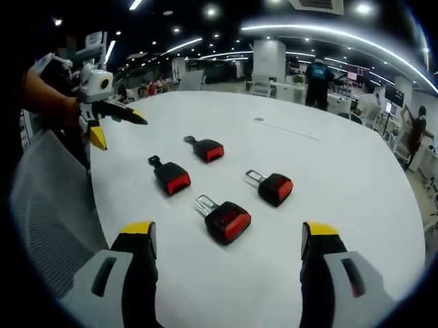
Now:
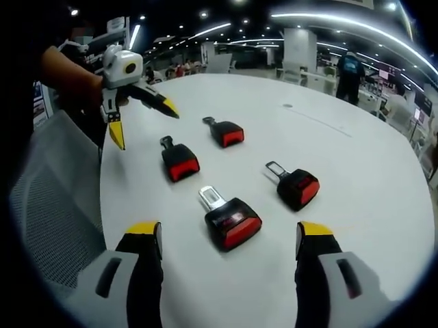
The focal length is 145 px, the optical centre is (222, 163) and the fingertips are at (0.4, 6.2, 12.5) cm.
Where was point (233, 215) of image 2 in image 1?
[228, 213]
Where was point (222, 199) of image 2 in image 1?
[215, 204]
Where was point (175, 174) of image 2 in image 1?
[170, 189]
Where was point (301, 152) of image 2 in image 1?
[274, 160]
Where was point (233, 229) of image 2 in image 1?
[230, 224]
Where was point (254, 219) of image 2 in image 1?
[245, 214]
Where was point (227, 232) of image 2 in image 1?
[226, 227]
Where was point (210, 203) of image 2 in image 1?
[206, 209]
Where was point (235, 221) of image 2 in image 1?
[231, 218]
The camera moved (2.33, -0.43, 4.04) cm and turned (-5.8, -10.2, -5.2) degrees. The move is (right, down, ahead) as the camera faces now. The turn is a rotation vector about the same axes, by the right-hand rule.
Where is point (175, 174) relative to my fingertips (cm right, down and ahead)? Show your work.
In image 1: (170, 189)
Lens distortion: too large to triangulate
Depth by eye ≈ 21.1 cm
Right of the camera ≈ -7.1 cm
Down from the camera ≈ 1.7 cm
From the fingertips = (right, down, depth) - fingertips = (-7.1, 1.7, 21.1) - (0.4, 6.2, 12.5) = (-7.5, -4.5, 8.6) cm
Between the fingers? no
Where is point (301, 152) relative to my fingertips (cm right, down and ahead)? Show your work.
In image 1: (274, 160)
Lens distortion: too large to triangulate
Depth by eye ≈ 26.9 cm
Right of the camera ≈ 16.3 cm
Down from the camera ≈ -2.3 cm
From the fingertips = (right, down, depth) - fingertips = (16.3, -2.3, 26.9) - (0.4, 6.2, 12.5) = (15.9, -8.5, 14.4) cm
Between the fingers? no
